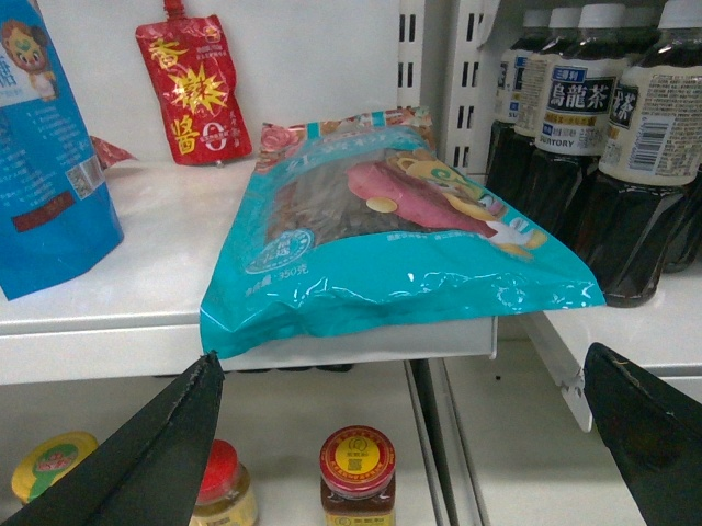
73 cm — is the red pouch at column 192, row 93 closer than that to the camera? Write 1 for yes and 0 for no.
1
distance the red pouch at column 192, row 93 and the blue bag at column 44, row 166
25.0 cm
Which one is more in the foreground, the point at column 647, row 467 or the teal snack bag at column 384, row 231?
the point at column 647, row 467
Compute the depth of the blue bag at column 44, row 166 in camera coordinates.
27.0 cm
